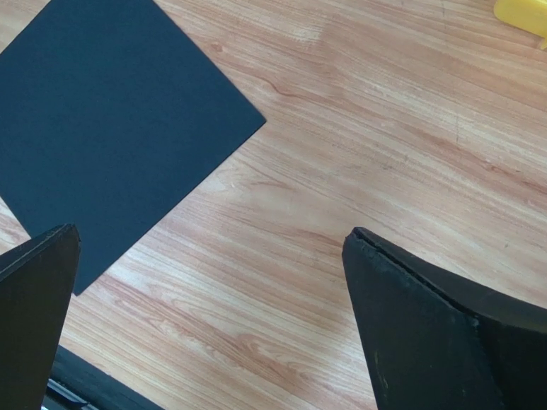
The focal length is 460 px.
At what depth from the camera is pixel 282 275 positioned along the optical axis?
12.99 inches

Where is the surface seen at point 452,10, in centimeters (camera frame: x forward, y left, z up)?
(32.4, -12.1, 13.3)

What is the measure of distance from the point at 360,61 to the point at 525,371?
288 mm

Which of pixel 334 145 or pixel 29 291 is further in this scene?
pixel 334 145

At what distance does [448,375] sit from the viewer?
0.090m

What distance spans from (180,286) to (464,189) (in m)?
0.208

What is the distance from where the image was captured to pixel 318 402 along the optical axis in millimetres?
327

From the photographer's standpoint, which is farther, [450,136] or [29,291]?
[450,136]

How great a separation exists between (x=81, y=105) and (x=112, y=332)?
0.180 metres

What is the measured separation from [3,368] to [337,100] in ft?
0.918

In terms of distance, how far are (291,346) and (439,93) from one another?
0.201m

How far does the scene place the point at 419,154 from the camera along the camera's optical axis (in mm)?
324

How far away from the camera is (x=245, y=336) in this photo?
0.331 metres

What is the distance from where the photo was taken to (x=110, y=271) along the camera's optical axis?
1.116 feet

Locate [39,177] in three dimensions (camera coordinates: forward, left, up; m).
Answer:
(0.345, 0.188, 0.022)

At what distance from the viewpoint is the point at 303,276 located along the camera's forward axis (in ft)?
1.079

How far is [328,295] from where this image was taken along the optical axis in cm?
32.7

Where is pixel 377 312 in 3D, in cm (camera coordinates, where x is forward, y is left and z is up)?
(12.4, -2.6, -2.8)

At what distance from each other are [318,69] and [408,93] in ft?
0.210

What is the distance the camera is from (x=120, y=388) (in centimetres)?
34.0

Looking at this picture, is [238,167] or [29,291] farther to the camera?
[238,167]
